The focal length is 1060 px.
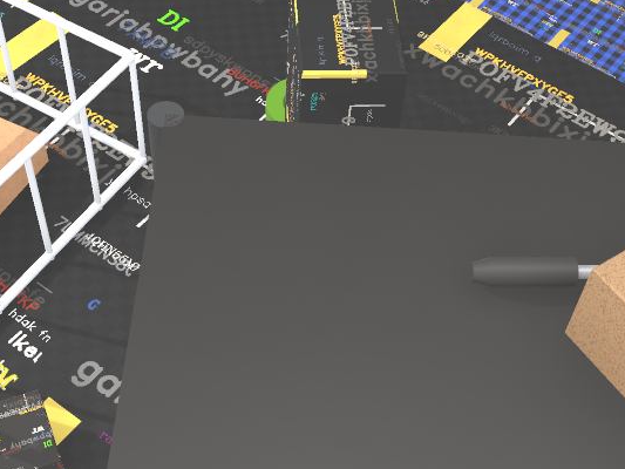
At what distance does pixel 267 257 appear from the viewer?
0.414 m

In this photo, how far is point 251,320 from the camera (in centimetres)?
39.5

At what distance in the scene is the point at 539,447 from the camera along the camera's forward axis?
0.369m

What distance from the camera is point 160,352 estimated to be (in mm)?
385

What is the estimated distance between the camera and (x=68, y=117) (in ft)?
2.143

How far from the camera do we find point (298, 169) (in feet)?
1.452

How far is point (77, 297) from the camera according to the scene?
698mm

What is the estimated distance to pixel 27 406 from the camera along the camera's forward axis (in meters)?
0.606

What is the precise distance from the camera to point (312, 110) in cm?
61.1

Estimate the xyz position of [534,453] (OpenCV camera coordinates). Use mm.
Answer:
(77, 76, 367)
